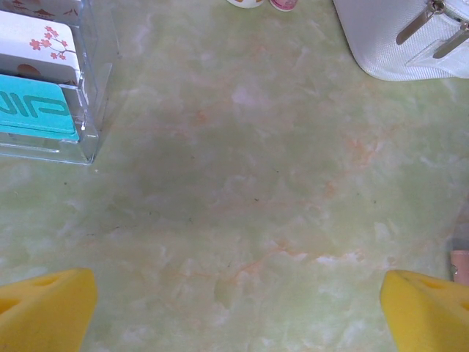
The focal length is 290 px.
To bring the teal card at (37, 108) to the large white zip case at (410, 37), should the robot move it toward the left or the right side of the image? Right.
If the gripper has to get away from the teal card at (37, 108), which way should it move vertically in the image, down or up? Down.
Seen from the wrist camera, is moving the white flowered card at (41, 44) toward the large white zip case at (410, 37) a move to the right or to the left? Right.
